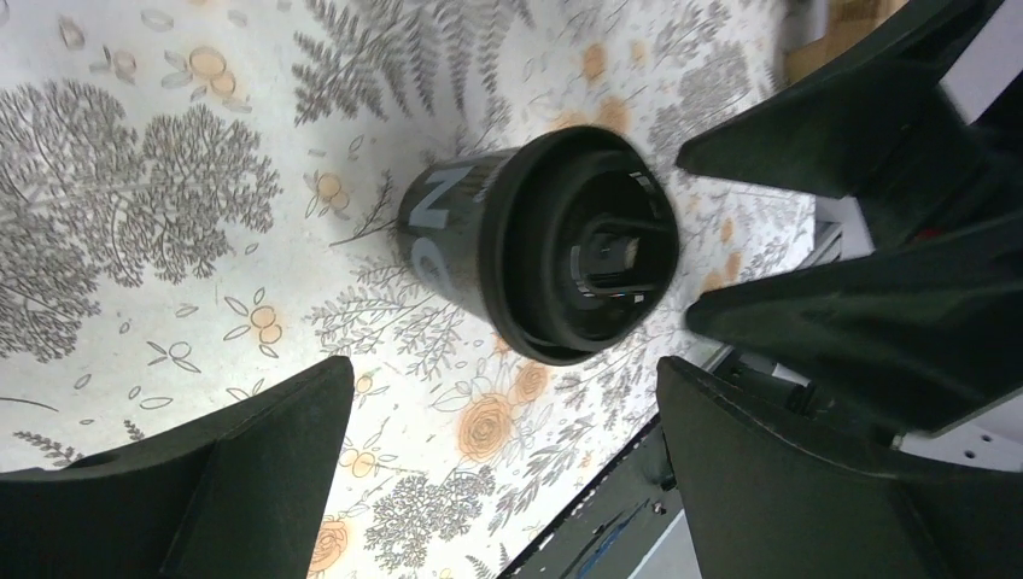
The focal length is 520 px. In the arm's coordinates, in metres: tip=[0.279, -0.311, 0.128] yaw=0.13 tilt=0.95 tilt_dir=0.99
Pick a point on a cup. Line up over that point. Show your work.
Cup: pixel (538, 228)
Spot straight below the gripper: (335, 297)
Offset right in the image ≈ 0.023 m
Offset up in the image ≈ 0.035 m
Image right, in the arm's axes = (cos(yaw), sin(yaw)) = (cos(0.13), sin(0.13)) = (0.992, 0.130)
Image up, in the arm's axes = (-sin(yaw), cos(yaw)) = (-0.130, 0.992)
Move = offset right × image right + offset up × image up = 0.023 × (0.992, 0.130) + 0.035 × (-0.130, 0.992) = (0.018, 0.038) m
Target = tip + move = (0.279, -0.311) + (0.018, 0.038) = (0.297, -0.273) m
Distance to move = √(0.018² + 0.038²) = 0.042 m
Lined up before the move (within 0.02 m)? 0.042 ≥ 0.02, so no
